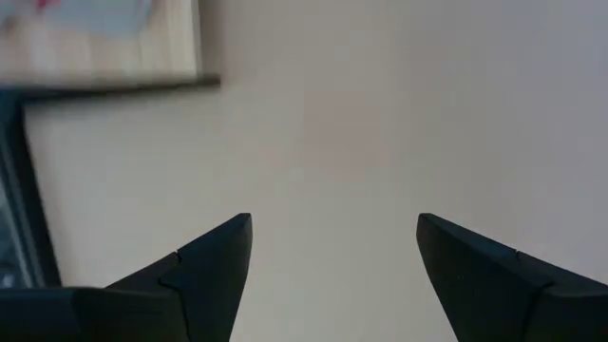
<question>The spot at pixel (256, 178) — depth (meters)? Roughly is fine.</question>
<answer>About 0.29 meters.</answer>
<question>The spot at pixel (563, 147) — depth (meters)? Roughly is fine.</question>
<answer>About 0.26 meters.</answer>
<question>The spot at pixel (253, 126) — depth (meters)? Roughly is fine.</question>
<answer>About 0.28 meters.</answer>
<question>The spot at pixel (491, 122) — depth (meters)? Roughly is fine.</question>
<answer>About 0.26 meters.</answer>
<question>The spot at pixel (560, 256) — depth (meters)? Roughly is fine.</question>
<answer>About 0.29 meters.</answer>
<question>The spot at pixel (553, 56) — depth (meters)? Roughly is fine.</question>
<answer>About 0.24 meters.</answer>
